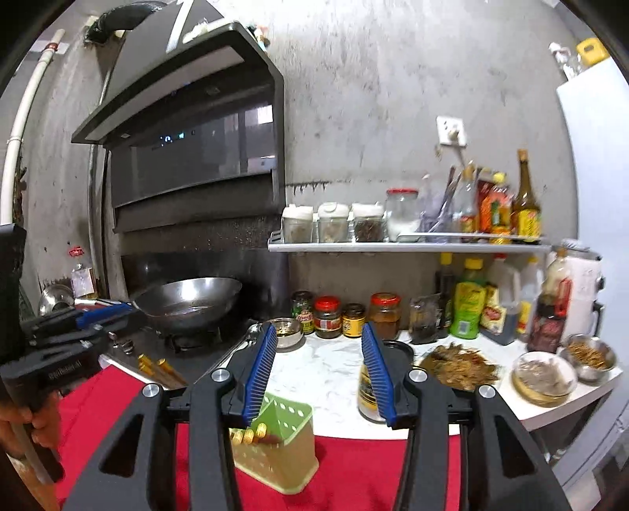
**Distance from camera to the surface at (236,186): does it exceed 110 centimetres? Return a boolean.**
false

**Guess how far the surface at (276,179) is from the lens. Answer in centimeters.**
The surface at (276,179) sits about 65.7 centimetres away.

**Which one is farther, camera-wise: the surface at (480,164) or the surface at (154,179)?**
The surface at (154,179).

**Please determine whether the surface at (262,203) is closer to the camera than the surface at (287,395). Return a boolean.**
false

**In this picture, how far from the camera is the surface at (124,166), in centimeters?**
It's 75.1 centimetres away.

